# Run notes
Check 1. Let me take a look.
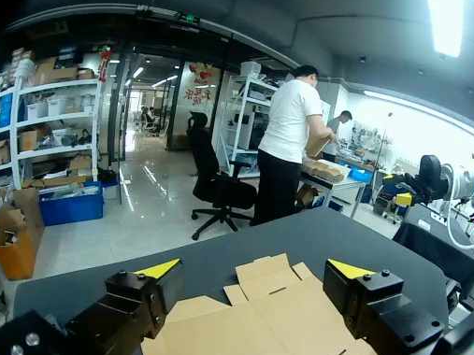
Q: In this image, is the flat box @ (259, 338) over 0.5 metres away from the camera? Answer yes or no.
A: no
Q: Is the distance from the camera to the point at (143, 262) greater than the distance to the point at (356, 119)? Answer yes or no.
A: no
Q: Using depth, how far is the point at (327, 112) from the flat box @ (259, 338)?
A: I get 4.62 metres.
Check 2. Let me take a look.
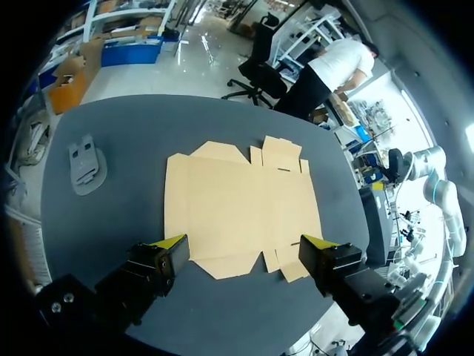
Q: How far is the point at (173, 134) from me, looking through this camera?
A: The depth is 0.29 metres.
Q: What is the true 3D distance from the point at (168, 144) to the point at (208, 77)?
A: That's roughly 1.77 metres.
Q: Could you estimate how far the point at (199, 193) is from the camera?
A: Around 0.27 metres.
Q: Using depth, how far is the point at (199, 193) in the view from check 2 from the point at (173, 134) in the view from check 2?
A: About 0.13 metres apart.
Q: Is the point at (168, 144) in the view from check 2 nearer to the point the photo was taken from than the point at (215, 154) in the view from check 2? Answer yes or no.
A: yes
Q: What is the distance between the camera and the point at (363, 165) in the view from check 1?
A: 3.66 metres from the camera.
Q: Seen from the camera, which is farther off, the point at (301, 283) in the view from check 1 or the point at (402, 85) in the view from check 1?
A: Farther: the point at (402, 85) in the view from check 1
